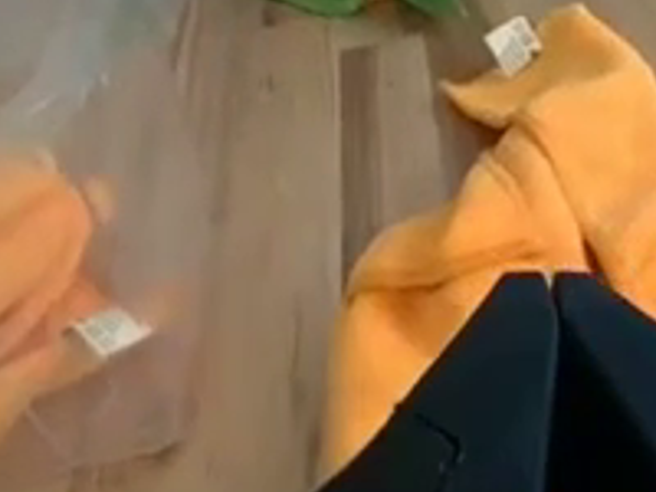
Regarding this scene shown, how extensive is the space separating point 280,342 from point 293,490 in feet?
0.21

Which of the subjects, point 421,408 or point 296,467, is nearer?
point 421,408

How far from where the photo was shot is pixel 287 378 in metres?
0.39

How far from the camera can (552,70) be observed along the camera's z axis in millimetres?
457

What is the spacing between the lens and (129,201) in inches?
14.70

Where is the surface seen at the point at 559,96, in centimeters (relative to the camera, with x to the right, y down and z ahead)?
(9.0, -5.8, 40.4)

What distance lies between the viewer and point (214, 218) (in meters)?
0.47

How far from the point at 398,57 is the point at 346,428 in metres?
0.24

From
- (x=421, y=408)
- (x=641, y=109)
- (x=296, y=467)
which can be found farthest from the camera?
(x=641, y=109)

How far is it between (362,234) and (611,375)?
1.171 ft

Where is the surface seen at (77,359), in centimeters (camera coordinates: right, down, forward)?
(-8.1, 3.6, 37.1)

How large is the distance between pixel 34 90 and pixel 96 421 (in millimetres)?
140

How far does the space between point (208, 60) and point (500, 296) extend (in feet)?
1.60

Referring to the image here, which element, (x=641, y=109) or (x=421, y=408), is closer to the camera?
(x=421, y=408)

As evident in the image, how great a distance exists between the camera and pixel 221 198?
0.48 metres

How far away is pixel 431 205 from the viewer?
1.430 ft

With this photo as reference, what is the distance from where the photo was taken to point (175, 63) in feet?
1.89

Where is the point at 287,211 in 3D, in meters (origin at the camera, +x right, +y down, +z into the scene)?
(-0.016, -0.015, 0.459)

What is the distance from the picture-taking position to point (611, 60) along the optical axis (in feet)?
1.41

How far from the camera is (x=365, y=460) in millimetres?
69

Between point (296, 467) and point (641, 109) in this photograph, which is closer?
point (296, 467)

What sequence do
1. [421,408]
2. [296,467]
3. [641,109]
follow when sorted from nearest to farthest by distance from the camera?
1. [421,408]
2. [296,467]
3. [641,109]

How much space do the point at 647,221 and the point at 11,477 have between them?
23.2cm
